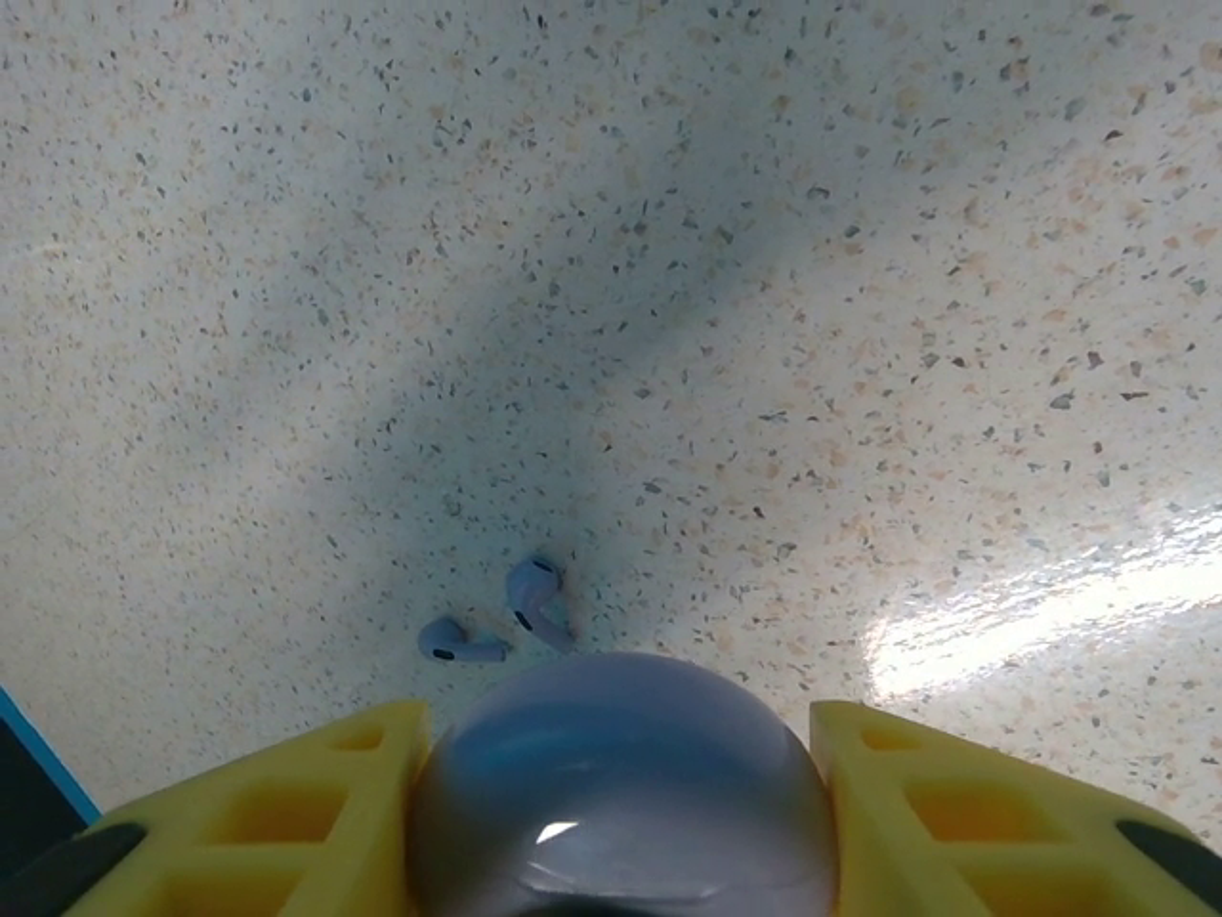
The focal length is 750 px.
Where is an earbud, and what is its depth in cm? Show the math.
Pixel: (531, 583)
Edge pixels: (528, 560), (544, 641)
Size in pixels = sqrt((544 - 528)^2 + (641 - 560)^2) = 83 px
Real size ≈ 2.6 cm
Distance = focal length * real size / size in pixels = 750 * 2.6 / 83 = 23.5 cm
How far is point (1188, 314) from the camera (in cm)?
13.5
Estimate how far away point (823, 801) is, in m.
0.083
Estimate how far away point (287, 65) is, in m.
0.203
